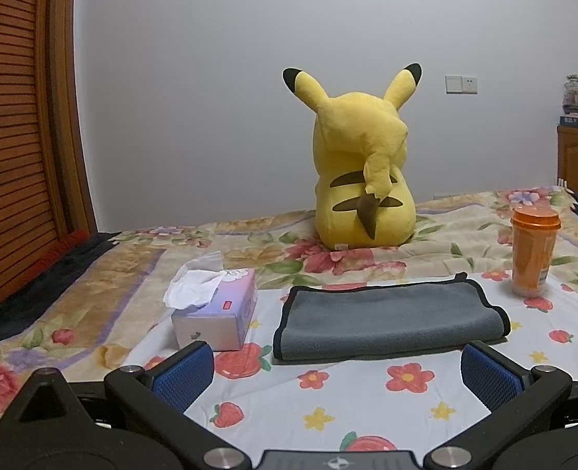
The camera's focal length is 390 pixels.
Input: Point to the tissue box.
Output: (215, 309)
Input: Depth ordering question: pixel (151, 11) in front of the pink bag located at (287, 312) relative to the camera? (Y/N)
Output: not in view
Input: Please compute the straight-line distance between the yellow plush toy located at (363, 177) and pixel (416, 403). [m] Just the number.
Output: 0.569
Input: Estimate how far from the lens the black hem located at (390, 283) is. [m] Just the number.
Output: 0.652
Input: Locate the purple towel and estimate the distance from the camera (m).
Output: not in the image
